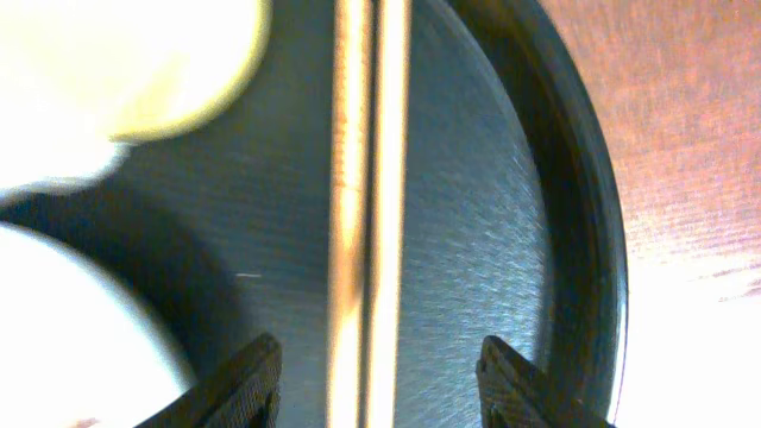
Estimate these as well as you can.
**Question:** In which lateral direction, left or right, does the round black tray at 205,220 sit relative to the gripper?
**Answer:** Left

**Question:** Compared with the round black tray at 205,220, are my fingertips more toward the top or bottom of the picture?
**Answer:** Bottom

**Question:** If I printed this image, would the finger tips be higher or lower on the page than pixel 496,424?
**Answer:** Higher

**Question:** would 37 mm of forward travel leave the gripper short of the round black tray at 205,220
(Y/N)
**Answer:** Y

